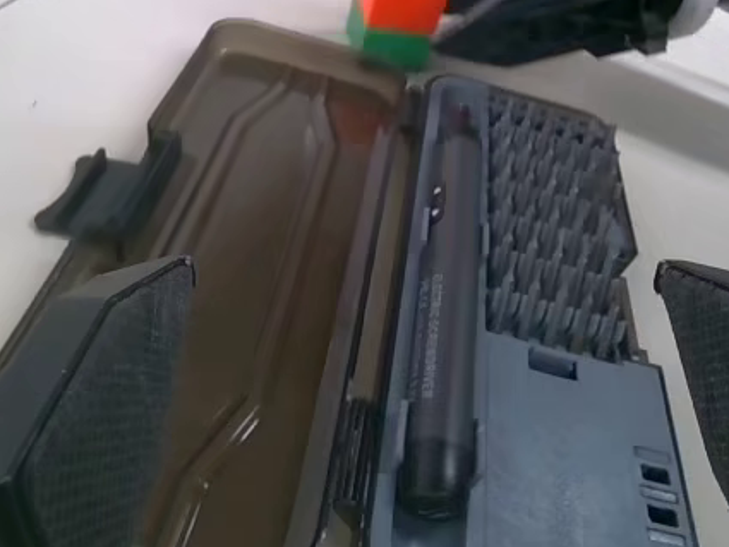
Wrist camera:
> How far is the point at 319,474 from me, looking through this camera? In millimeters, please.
Around 165 millimeters.
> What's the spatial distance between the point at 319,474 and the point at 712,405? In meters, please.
Close to 0.099 meters.
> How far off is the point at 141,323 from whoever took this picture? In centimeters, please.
Roughly 8.2 centimeters.
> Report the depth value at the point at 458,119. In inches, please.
About 9.7 inches from the camera.
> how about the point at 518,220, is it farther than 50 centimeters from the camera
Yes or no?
No.
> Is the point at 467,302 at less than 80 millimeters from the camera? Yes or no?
No.
